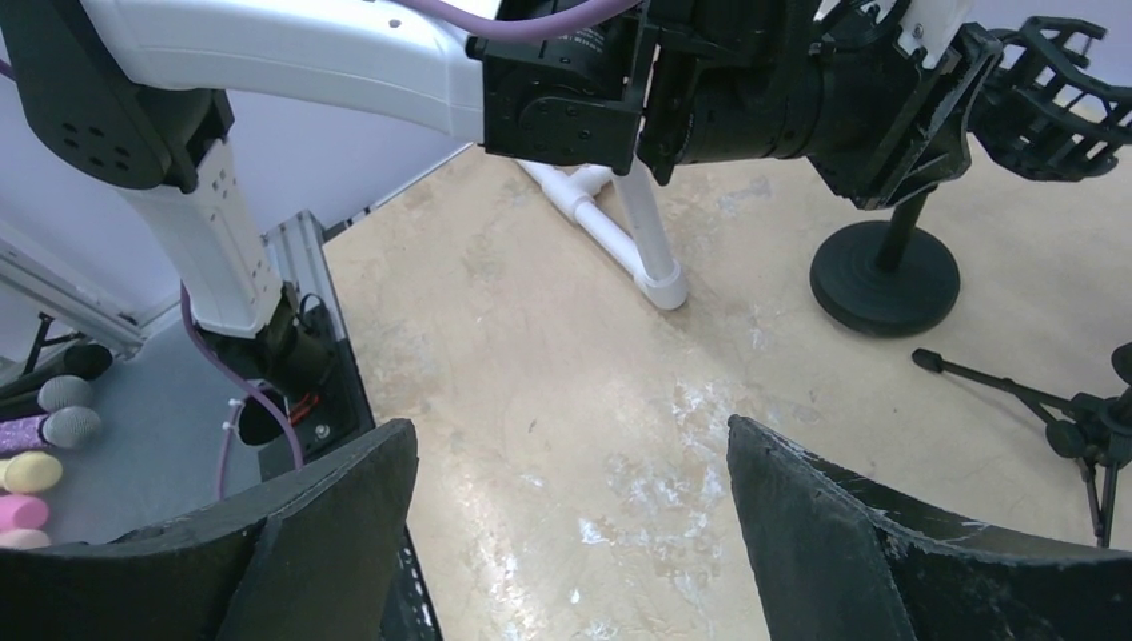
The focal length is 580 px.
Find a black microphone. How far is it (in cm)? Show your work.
Location: (84, 361)
Endpoints: (20, 377), (111, 356)
Span in the image = √((111 - 20)² + (377 - 356)²) = 93 px
Physical span ≈ 13.3 cm
Distance from the camera = focal length × physical span / span in the image = 580 × 13.3 / 93 = 82.9 cm
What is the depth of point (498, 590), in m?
0.454
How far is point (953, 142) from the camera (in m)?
0.325
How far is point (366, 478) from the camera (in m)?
0.111
